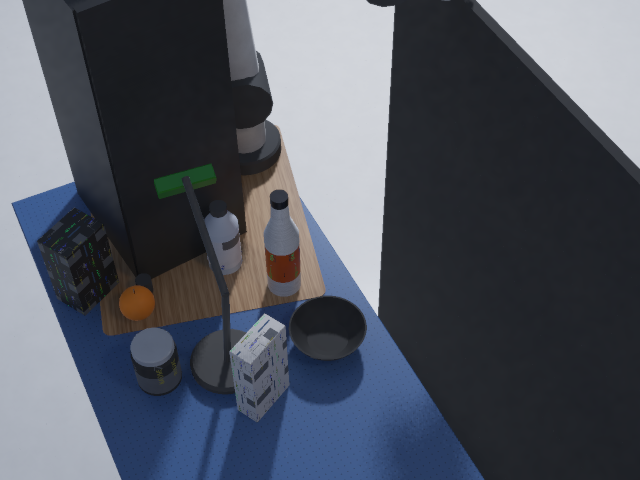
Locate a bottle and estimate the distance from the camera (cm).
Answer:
[224, 237], 174.7 cm

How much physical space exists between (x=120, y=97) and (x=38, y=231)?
19.80 inches

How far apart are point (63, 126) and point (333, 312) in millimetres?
577

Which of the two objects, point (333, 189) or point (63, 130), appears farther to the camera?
point (333, 189)

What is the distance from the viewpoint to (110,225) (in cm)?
181.1

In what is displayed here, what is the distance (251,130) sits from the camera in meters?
1.932

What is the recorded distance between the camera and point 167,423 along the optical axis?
1632 mm

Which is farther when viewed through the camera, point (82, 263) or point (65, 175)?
point (65, 175)

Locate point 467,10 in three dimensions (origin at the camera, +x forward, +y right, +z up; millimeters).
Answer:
(1789, 261, 406)

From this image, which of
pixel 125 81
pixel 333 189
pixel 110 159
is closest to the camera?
pixel 125 81

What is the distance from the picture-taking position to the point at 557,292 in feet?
6.076

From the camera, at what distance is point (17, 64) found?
3.658 metres

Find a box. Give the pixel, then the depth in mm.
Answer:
[260, 367], 1536 mm

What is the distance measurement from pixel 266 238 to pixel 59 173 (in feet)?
5.891

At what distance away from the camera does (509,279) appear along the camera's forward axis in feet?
6.615

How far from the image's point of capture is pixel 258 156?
1.968 m

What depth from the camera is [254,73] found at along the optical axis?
1.844 m

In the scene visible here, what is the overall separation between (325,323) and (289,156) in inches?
64.98

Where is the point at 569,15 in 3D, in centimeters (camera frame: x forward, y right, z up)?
(380.2, 93.9, 84.5)
